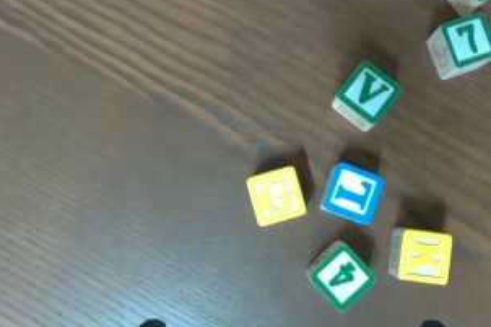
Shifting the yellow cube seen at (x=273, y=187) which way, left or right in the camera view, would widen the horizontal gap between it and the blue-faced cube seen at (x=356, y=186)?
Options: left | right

left

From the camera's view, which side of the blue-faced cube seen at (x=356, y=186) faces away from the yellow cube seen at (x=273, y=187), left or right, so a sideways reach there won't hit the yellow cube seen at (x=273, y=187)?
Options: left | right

right

